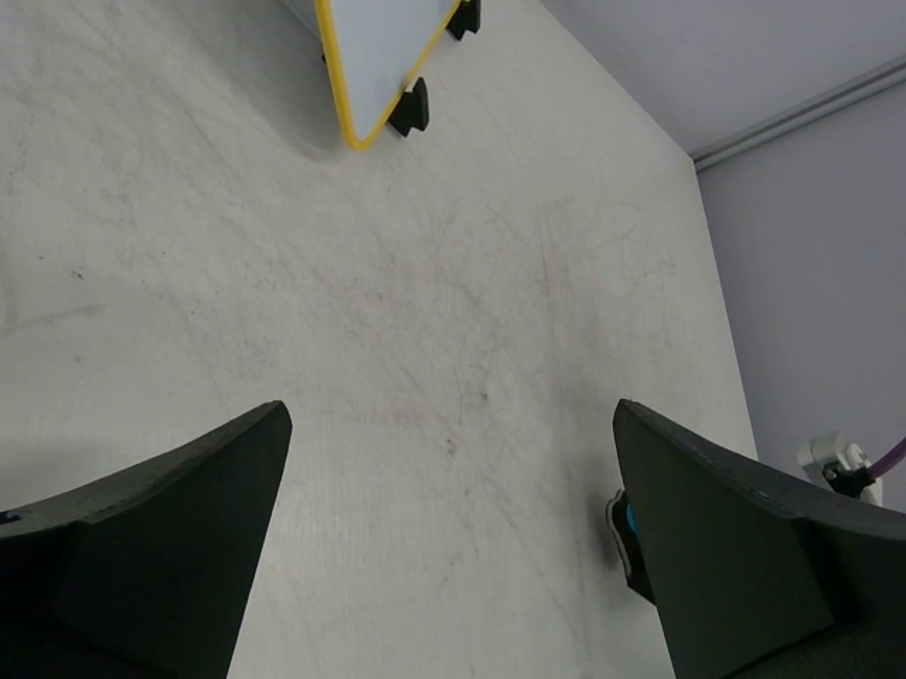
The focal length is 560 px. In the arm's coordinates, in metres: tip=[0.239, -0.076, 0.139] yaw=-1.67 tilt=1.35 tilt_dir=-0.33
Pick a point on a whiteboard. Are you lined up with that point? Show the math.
Whiteboard: pixel (378, 43)
Going straight down, the gripper lands at: (229, 469)
Offset right in the picture ≈ 0.027 m
Offset up in the picture ≈ 0.232 m
Picture right, in the arm's axes = (cos(yaw), sin(yaw)) = (cos(-1.67), sin(-1.67)) = (-0.099, -0.995)
Picture up, in the arm's axes = (-sin(yaw), cos(yaw)) = (0.995, -0.099)
Move = offset right · picture right + offset up · picture up = 0.027 · (-0.099, -0.995) + 0.232 · (0.995, -0.099) = (0.228, -0.050) m
New position = tip + move = (0.239, -0.076) + (0.228, -0.050) = (0.467, -0.126) m
Length of the move = √(0.228² + (-0.050)²) = 0.233 m
Lined up (within 0.02 m)? 0.233 ≥ 0.02, so no
